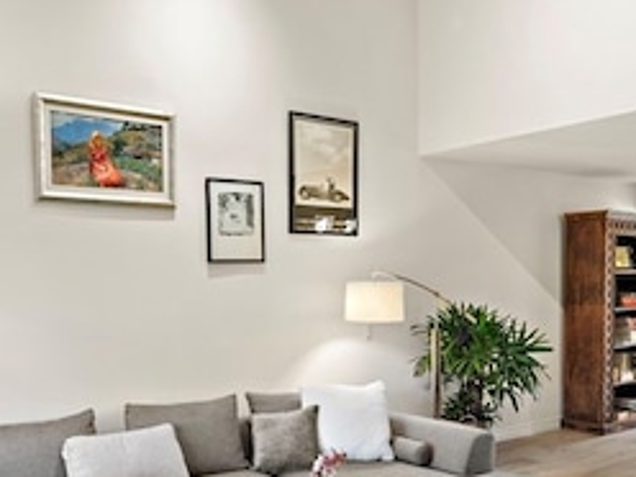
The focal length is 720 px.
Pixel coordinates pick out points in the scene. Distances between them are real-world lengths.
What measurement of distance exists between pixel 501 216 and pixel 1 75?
13.6 ft

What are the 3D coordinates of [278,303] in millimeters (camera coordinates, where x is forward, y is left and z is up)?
(4719, 272, -446)

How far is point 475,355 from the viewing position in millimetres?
5043

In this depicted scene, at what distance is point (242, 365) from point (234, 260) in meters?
0.67

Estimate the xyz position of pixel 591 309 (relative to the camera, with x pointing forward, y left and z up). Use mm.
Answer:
(6557, -2450, -659)

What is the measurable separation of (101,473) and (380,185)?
117 inches

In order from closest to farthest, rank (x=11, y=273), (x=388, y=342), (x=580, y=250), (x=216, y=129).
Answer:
(x=11, y=273)
(x=216, y=129)
(x=388, y=342)
(x=580, y=250)

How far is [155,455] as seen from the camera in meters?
3.44

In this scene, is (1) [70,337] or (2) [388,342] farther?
(2) [388,342]

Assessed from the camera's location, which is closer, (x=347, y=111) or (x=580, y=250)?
(x=347, y=111)

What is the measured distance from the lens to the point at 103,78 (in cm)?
404

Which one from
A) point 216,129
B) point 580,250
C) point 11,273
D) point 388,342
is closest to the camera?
point 11,273

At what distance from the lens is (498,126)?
5.02 m

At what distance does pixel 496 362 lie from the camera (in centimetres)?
505

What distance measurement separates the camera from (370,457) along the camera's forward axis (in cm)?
400

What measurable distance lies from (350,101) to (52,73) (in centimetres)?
214

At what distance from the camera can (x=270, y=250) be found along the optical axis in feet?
15.4

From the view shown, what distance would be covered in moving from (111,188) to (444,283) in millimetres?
2868

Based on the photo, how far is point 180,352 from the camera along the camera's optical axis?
4.23 metres

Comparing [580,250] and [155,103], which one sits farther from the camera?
[580,250]

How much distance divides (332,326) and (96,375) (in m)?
1.75

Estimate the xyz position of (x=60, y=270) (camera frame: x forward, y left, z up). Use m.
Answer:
(3.80, 1.40, -0.18)

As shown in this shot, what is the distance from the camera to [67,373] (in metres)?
3.79
